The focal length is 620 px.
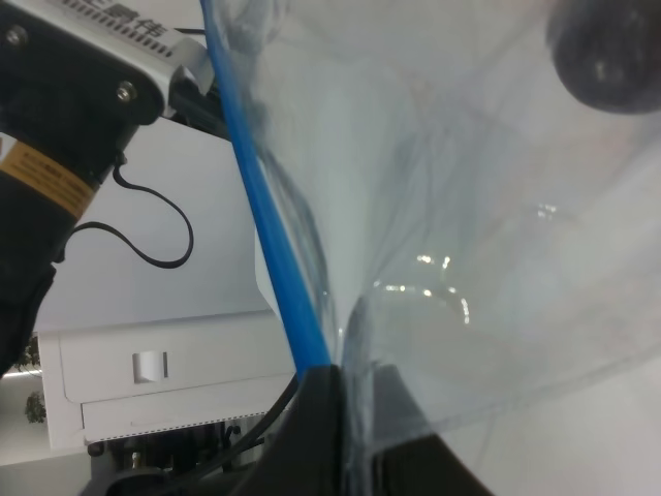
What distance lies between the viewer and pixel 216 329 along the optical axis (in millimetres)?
1511

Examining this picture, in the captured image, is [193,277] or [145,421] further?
[145,421]

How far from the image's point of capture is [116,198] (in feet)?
2.706

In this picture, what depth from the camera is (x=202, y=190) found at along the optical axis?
850mm

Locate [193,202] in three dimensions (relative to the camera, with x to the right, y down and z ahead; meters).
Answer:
(-0.186, -0.069, 0.859)

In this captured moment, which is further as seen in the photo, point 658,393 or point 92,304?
point 92,304

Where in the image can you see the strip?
(271, 264)

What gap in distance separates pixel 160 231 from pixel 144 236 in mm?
23

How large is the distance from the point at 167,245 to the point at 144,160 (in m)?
0.147

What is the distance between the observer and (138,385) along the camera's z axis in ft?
5.211

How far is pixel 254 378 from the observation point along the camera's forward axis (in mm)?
1645

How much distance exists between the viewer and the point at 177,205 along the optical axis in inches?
33.78

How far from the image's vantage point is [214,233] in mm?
903

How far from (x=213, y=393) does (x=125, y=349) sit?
263 mm

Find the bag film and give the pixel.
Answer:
(464,258)

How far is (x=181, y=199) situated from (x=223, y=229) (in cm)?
8.2

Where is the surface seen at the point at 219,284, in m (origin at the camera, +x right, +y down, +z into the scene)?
(-0.170, 0.051, 0.974)

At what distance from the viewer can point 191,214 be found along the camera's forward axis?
0.872 metres

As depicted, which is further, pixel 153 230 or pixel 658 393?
pixel 153 230
